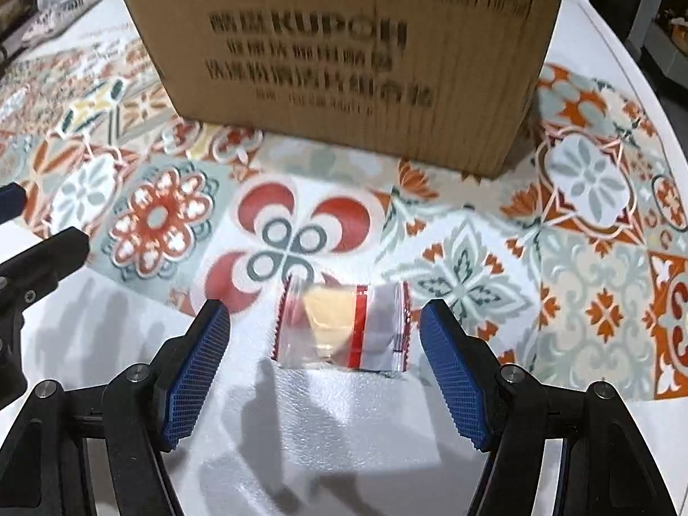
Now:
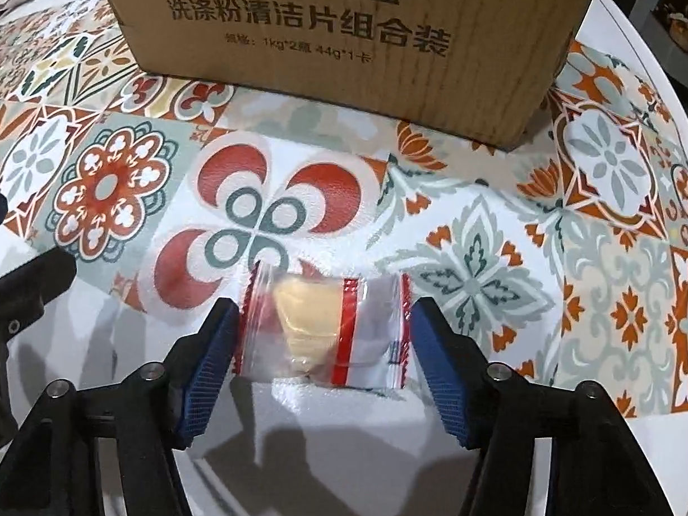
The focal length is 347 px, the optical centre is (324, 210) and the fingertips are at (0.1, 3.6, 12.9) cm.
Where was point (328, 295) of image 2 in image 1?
[344, 298]
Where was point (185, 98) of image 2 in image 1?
[221, 143]
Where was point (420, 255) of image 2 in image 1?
[418, 267]
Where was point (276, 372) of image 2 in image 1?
[305, 359]
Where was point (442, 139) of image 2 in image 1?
[435, 173]
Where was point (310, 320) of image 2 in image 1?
[330, 317]
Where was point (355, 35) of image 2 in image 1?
[361, 94]
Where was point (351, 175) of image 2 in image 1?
[362, 205]
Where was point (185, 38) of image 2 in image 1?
[220, 92]
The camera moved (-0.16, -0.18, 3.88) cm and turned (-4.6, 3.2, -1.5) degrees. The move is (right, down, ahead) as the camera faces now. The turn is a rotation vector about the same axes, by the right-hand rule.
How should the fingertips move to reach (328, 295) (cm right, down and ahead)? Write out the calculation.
Match in image 1: (344, 298)
Lens distortion: small
Corrected for the turn = (344, 298) rotated by (4.6, -3.2, 1.5) degrees = (323, 269)
Shift in y = 269 - 295 = -26 px
Pixels from centre = 269 - 210 = 59 px
Depth = (focal length * move down - pixels from centre * move ahead) / shift = (347 * (-0.18) - 59 * 3.88) / (-26) = (-62.46 - 228.92) / (-26) = -291.38 / (-26) = 11.2 cm
Right of the camera = (x - centre x) * depth / focal length = (328 - 324) * 11.2 / 347 = 0.1 cm
Down from the camera = (y - centre y) * depth / focal length = (295 - 210) * 11.2 / 347 = 2.7 cm
From the fingertips = (right, down, depth) - fingertips = (0.1, 2.7, 11.2) - (0.1, 3.6, 12.9) = (0.0, -0.9, -1.7) cm
If I closed now, would that point be between the fingertips? maybe
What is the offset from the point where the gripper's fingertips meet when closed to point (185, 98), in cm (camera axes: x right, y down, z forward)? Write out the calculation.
Match in image 1: (221, 143)
Lens distortion: too large to triangulate
Depth ≈ 18.6 cm
Right of the camera ≈ -8.3 cm
Down from the camera ≈ -6.6 cm
From the fingertips = (right, down, depth) - fingertips = (-8.3, -6.6, 18.6) - (0.1, 3.6, 12.9) = (-8.4, -10.2, 5.7) cm
If I closed now, would that point be between the fingertips? no
